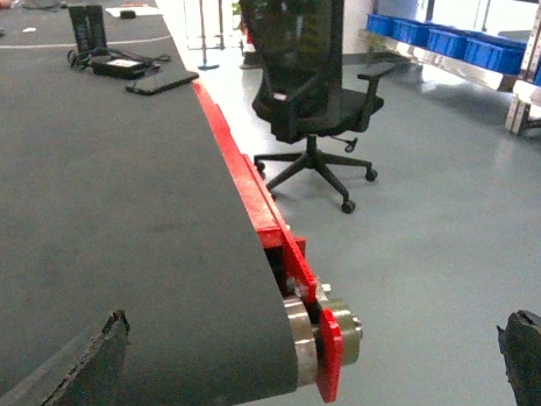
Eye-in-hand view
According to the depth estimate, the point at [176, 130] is 33 in from the camera.
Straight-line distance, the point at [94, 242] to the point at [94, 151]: 11 in.
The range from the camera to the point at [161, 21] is 73 in.
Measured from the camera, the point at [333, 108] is 78 in away.
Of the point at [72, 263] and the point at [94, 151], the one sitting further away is the point at [94, 151].
